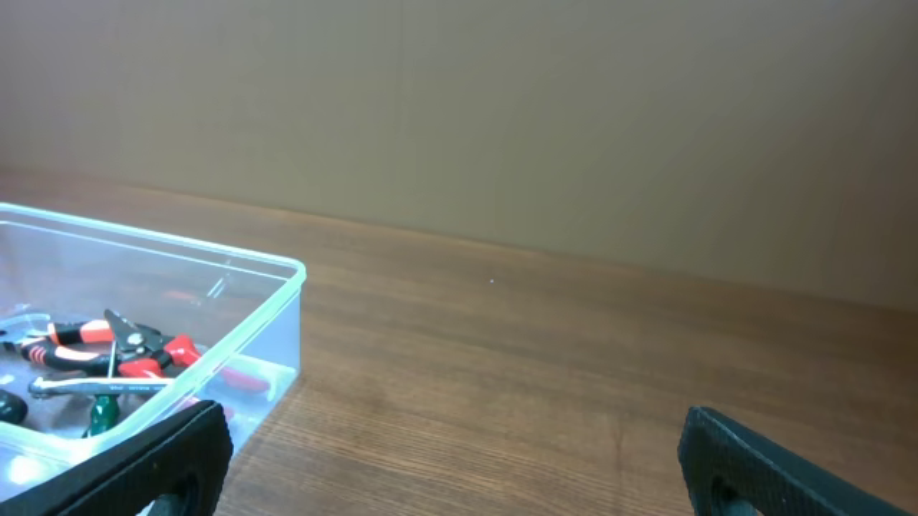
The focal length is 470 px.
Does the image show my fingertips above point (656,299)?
No.
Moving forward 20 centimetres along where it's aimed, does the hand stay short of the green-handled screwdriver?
No.
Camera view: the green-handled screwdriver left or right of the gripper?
In this image, the green-handled screwdriver sits on the gripper's left.
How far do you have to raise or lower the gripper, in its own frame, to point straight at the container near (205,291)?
The up/down offset of the container near (205,291) from the tool axis, in gripper coordinates, is 10.9 centimetres down.
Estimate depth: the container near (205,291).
Along the camera's viewing axis, the container is 37.2 centimetres out.
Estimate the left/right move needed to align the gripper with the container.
Centering the tool tip on the container calls for a sideways translation of 20.2 centimetres to the left.
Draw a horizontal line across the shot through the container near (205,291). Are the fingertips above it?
No.
